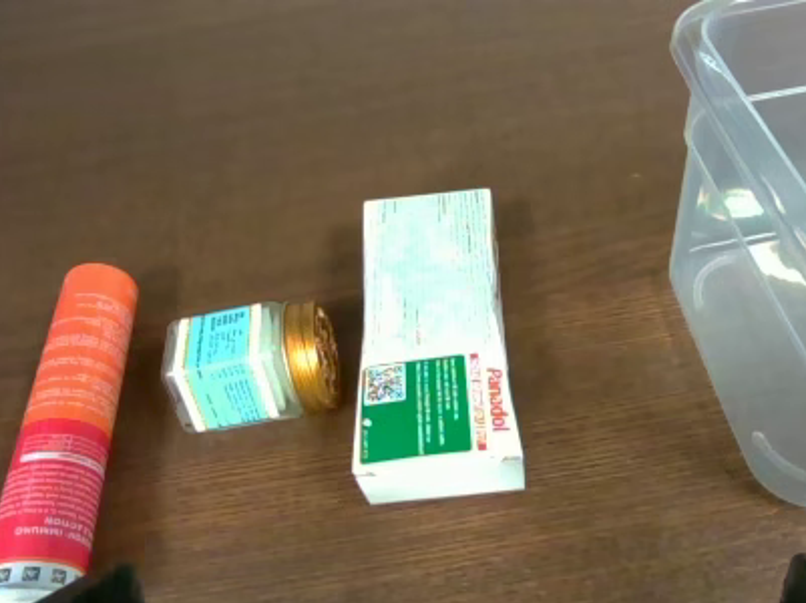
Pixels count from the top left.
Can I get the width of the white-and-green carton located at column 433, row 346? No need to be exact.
5 cm.
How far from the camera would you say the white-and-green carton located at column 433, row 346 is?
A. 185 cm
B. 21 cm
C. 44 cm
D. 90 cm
B
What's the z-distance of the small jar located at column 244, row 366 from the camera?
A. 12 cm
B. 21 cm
B
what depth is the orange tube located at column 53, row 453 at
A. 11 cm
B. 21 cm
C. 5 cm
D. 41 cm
B
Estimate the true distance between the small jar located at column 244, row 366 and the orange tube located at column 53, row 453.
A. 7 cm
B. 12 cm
A
